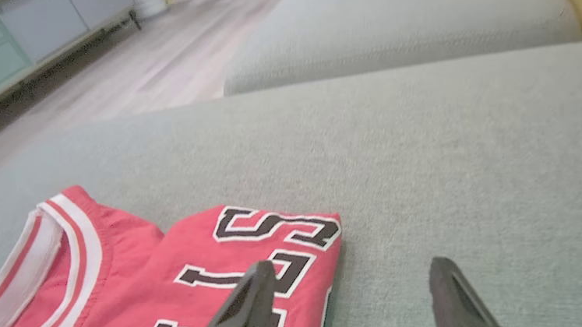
Let me know the depth of pixel (320, 5). In cm, please. No need to be exact. Reply in plain English.
Looking through the camera, pixel (320, 5) is about 73 centimetres away.
Which is further off, pixel (102, 135) or pixel (24, 101)? Reply in plain English.
Measured from the camera, the farther of pixel (102, 135) and pixel (24, 101) is pixel (24, 101).
Say whether pixel (345, 80) sits closer to the lens than pixel (396, 300) does. Answer yes or no.
No
What distance separates pixel (396, 300) from pixel (24, 101) (cm)? No need to be exact. Reply in plain English.
The actual distance between pixel (396, 300) and pixel (24, 101) is close to 291 centimetres.
Tell me if pixel (351, 181) is nearer to the camera than 10 centimetres. Answer yes or no.
No
